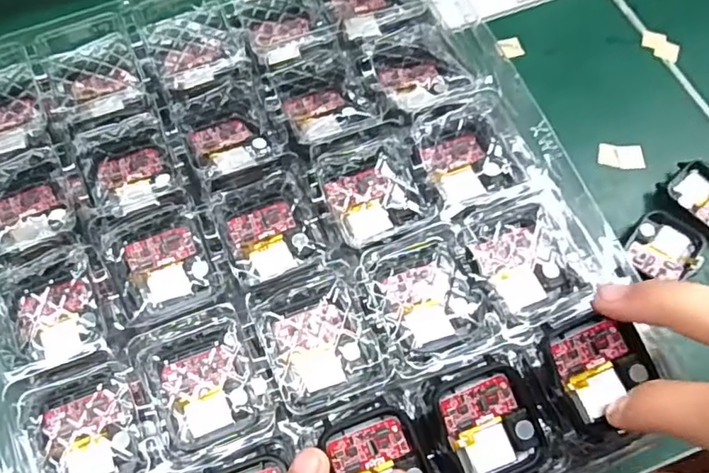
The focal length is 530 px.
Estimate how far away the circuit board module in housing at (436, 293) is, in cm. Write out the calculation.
Opposite edges: (373, 250), (427, 361)
Real size ≈ 5.2 cm
Apparent size = √((427 - 373)² + (361 - 250)²) = 123 px
Depth = focal length · real size / apparent size = 530 · 5.2 / 123 = 22.4 cm
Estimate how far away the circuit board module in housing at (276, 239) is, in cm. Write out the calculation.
Opposite edges: (249, 185), (284, 277)
Real size ≈ 4.4 cm
Apparent size = √((284 - 249)² + (277 - 185)²) = 98 px
Depth = focal length · real size / apparent size = 530 · 4.4 / 98 = 23.8 cm
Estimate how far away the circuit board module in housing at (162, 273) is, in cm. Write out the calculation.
Opposite edges: (142, 217), (180, 315)
Real size ≈ 4.6 cm
Apparent size = √((180 - 142)² + (315 - 217)²) = 105 px
Depth = focal length · real size / apparent size = 530 · 4.6 / 105 = 23.2 cm
